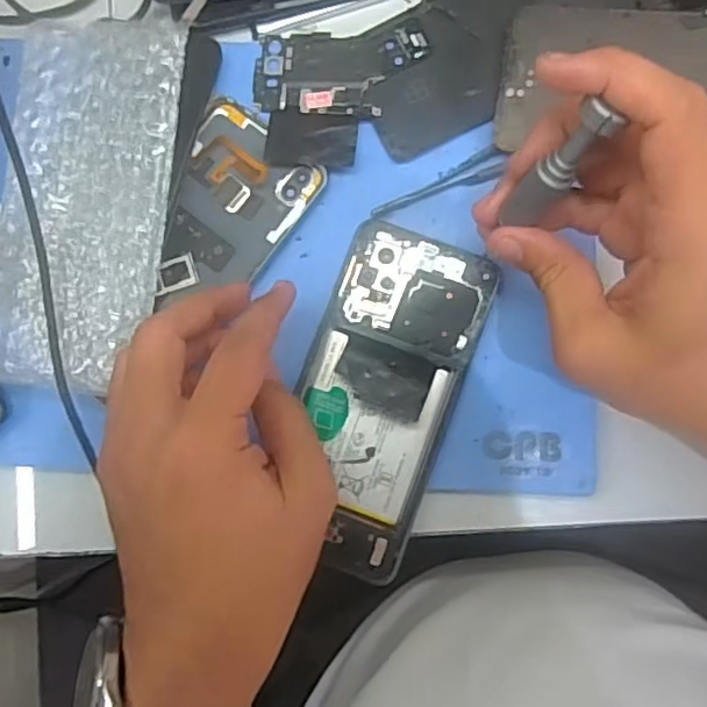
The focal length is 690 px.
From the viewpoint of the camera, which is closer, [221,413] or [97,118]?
[221,413]

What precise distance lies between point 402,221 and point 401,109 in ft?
0.186

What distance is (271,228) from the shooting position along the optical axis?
0.343 m

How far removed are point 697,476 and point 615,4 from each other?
233 mm

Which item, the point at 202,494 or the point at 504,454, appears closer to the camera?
the point at 202,494

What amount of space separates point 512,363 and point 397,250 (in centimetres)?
7.8

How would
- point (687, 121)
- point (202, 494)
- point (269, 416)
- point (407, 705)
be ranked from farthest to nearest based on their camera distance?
point (407, 705)
point (269, 416)
point (202, 494)
point (687, 121)

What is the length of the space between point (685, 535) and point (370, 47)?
14.67 inches

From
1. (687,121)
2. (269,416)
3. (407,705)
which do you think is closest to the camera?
(687,121)

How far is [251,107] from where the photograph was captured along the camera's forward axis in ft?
1.129

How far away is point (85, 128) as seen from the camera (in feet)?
1.046

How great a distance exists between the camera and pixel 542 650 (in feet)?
1.124

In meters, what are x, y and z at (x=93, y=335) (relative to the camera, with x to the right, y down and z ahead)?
(-0.116, -0.009, 0.312)

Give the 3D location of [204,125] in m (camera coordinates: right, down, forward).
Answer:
(-0.075, -0.117, 0.345)

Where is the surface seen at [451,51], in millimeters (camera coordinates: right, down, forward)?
(50, -152, 337)

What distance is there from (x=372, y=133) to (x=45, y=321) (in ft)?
0.587

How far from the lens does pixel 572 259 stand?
269 millimetres

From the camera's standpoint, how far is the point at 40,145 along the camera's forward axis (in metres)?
0.323

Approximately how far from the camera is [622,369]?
0.818 feet

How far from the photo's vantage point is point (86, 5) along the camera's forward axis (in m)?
0.354

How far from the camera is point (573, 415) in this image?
1.092 ft

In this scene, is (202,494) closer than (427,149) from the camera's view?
Yes

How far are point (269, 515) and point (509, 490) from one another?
0.436ft
